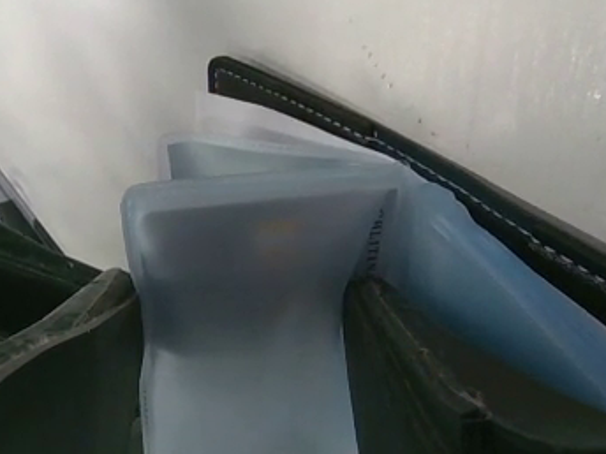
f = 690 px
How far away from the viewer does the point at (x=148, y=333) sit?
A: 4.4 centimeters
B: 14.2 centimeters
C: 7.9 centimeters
B: 14.2 centimeters
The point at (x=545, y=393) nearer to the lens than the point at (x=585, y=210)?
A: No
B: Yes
B: Yes
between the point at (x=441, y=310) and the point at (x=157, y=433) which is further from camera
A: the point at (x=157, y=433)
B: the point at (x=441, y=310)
A: the point at (x=157, y=433)
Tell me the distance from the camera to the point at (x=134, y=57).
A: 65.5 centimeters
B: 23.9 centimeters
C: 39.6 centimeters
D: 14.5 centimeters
B: 23.9 centimeters
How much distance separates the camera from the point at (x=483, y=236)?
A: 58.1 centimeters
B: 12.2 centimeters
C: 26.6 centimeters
B: 12.2 centimeters
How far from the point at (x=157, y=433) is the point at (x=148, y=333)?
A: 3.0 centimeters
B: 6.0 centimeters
A: 3.0 centimeters
